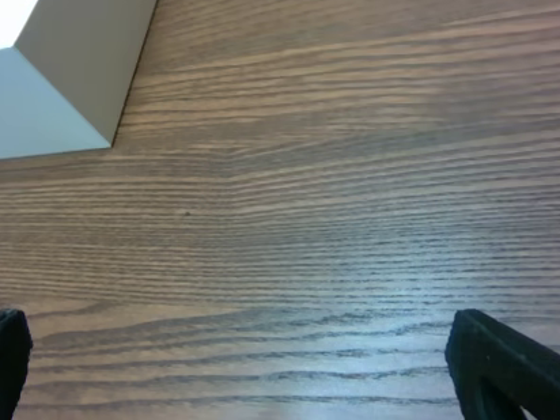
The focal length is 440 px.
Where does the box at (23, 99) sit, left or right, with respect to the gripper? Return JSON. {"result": "left"}
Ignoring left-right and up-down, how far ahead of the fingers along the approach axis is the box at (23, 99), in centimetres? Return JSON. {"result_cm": 17.4}
